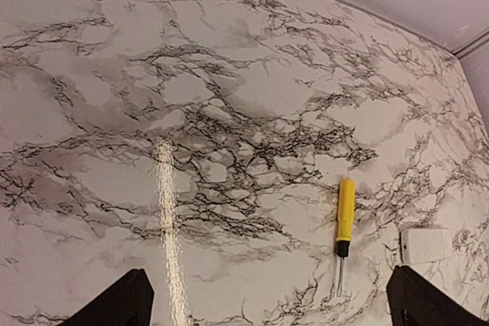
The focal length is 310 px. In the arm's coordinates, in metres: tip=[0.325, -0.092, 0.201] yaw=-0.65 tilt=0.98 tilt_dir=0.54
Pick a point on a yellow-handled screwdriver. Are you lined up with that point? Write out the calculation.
Yellow-handled screwdriver: at (346, 202)
Going straight down, the gripper lands at: (166, 275)
Gap right in the image: about 0.206 m
Gap up in the image: about 0.086 m
Image right, in the arm's axes = (cos(yaw), sin(yaw)) = (cos(-0.65), sin(-0.65)) = (0.796, -0.605)
Image up, in the arm's axes = (-sin(yaw), cos(yaw)) = (0.605, 0.796)
Move = gap right * image right + gap up * image up = 0.206 * (0.796, -0.605) + 0.086 * (0.605, 0.796) = (0.216, -0.056) m
Goal = tip + move = (0.325, -0.092) + (0.216, -0.056) = (0.541, -0.148) m
Length of the move = sqrt(0.216^2 + (-0.056)^2) = 0.223 m
Lined up (within 0.02 m)? 0.223 >= 0.02, so no
